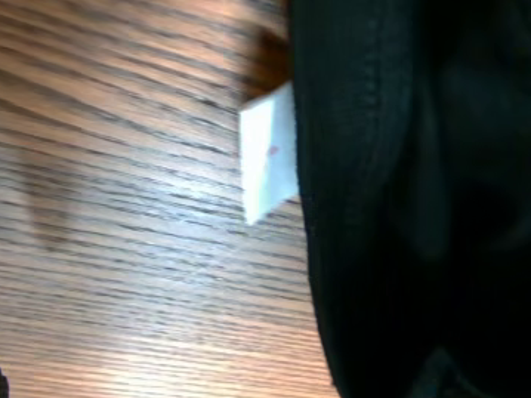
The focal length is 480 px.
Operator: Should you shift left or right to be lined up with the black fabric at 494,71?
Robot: The answer is right.
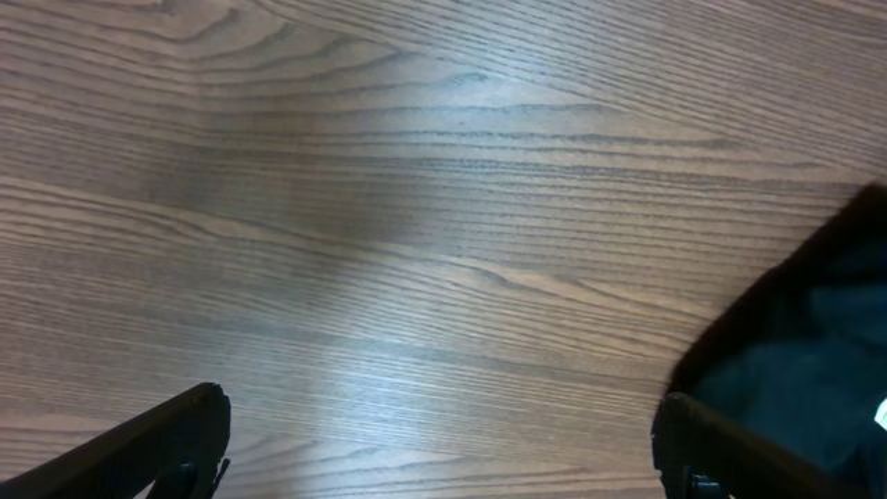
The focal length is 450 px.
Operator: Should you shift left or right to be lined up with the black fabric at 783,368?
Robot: The answer is right.
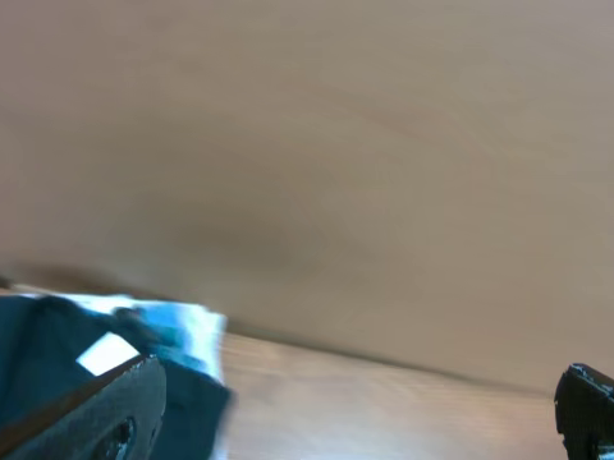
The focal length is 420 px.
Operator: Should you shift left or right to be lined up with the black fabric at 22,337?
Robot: The answer is left.
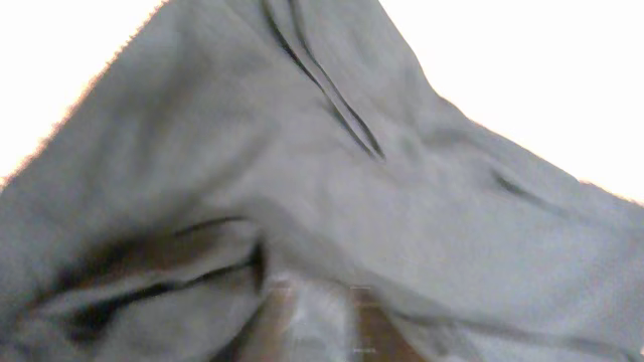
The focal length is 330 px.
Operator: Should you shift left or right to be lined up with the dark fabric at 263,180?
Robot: The answer is left.
